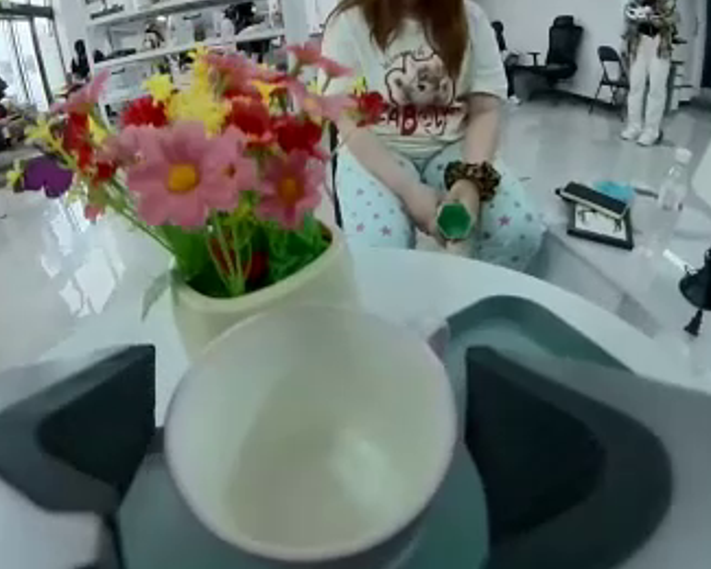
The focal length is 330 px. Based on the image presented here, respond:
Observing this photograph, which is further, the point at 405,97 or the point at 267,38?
the point at 267,38

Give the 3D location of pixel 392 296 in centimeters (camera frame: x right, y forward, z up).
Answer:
(2.8, 25.5, -0.9)

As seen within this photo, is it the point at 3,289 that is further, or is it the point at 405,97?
the point at 3,289

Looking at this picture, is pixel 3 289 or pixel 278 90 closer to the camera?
pixel 278 90

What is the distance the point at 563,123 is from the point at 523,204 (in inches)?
124.75

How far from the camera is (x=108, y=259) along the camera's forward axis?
1439mm

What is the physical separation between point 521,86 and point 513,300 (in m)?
4.585

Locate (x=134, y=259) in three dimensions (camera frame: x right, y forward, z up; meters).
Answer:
(-1.087, 1.436, 0.072)

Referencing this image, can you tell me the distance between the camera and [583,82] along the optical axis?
10.368ft

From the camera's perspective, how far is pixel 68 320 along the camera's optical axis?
113.5 cm

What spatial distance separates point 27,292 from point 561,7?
5.662 metres

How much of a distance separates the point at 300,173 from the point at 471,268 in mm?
200

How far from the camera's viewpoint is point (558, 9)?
290.1cm

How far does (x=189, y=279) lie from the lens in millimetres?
166

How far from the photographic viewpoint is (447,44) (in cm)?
60.6

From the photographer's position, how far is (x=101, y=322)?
23.6cm

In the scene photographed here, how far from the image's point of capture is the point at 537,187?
1.902m

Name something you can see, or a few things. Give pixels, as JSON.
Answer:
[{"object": "cup", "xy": [311, 445]}]
